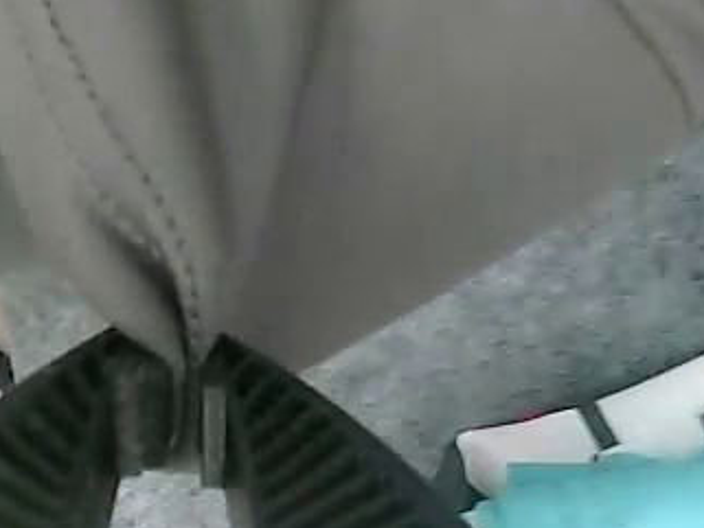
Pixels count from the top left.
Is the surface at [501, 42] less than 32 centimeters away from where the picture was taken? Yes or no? Yes.
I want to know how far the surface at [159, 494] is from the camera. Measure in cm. 25.2
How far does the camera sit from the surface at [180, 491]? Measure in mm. 251
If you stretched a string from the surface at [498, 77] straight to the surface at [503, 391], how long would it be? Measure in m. 0.088
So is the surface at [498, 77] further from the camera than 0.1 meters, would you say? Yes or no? Yes.
